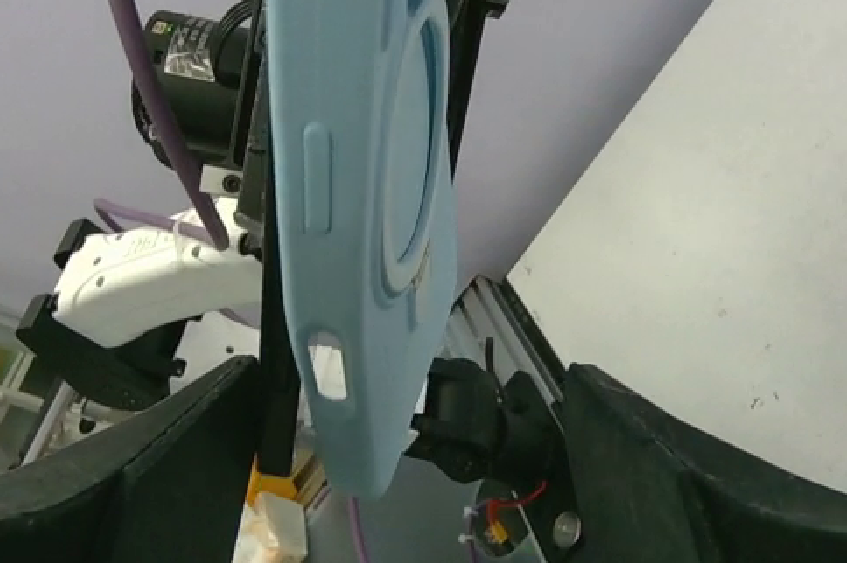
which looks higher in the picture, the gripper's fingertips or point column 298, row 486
the gripper's fingertips
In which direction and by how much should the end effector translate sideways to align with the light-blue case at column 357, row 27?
5 mm left
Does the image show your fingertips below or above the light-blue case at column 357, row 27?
below
